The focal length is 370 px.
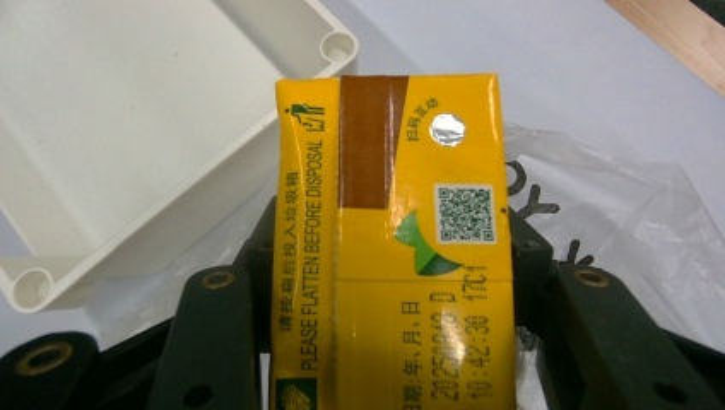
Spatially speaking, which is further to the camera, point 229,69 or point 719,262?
point 229,69

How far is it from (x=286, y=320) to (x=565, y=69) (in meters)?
0.27

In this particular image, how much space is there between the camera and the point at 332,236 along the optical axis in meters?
0.07

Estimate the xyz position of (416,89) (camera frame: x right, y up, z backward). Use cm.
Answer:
(1.1, 2.3, -7.6)

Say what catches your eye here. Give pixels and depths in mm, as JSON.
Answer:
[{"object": "white bin", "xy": [129, 154], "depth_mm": 253}, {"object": "bag", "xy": [631, 231], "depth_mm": 186}, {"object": "carton", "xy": [394, 248], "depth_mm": 71}]

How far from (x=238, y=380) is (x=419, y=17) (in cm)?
28.1

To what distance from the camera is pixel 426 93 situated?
2.97 inches

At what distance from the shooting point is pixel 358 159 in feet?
0.24

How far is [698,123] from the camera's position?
247 mm

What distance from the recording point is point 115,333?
0.23 metres

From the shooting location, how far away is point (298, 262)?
0.07 meters

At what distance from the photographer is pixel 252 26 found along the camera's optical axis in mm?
270

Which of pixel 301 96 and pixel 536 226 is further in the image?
pixel 536 226

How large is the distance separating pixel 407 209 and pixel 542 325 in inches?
1.46

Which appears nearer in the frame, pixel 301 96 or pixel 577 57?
pixel 301 96

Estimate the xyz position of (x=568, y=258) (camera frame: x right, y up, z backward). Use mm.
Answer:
(126, -33, -226)

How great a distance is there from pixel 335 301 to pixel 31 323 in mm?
266

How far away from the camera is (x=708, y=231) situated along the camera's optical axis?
0.18m
